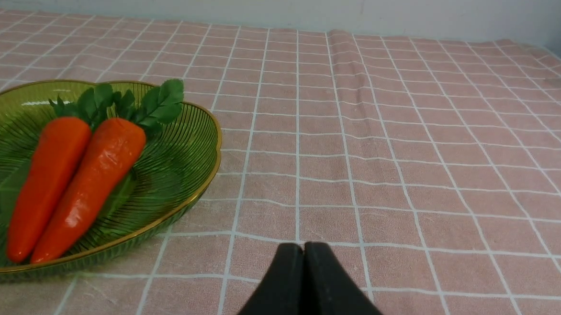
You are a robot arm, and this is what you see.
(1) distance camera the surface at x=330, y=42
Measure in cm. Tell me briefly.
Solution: Approximately 69 centimeters.
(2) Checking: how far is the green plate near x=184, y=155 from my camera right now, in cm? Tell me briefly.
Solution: I'd say 40 centimeters.
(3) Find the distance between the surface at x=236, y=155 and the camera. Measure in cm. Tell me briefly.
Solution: Roughly 41 centimeters from the viewpoint.
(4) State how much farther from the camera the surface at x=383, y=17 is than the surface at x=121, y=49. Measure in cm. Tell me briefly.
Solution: I'd say 12 centimeters.
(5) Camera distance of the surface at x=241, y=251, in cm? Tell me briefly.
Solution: 31 centimeters, roughly.
